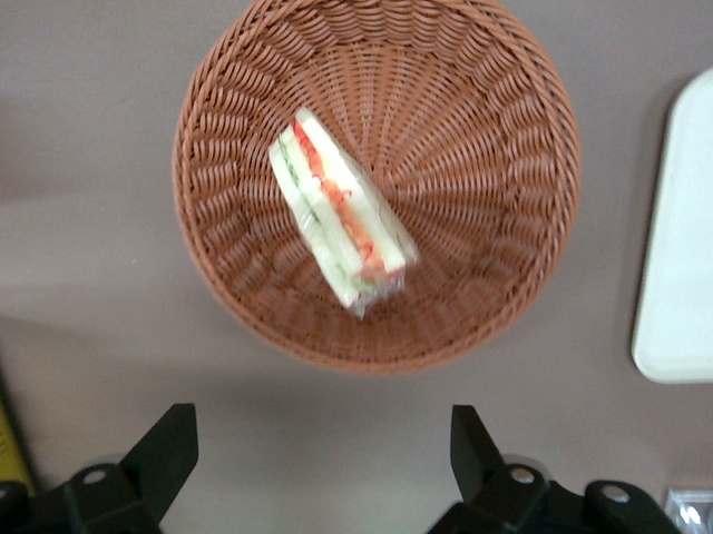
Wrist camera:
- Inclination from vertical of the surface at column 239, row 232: 29 degrees
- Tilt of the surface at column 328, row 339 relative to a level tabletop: 61 degrees
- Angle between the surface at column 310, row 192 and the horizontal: 42 degrees
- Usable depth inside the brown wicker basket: 4 cm
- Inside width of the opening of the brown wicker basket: 28 cm
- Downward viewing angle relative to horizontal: 71 degrees
